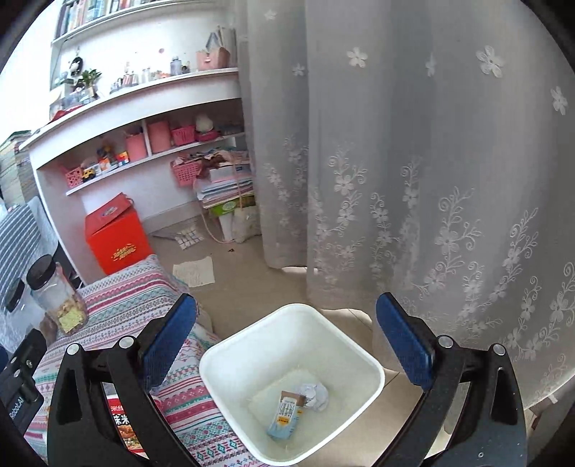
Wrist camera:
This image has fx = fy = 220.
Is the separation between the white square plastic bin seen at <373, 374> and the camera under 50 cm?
Yes.
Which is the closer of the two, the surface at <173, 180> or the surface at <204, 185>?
The surface at <204, 185>.
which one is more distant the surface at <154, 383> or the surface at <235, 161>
The surface at <235, 161>.
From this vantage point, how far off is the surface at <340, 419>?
About 35.2 cm.
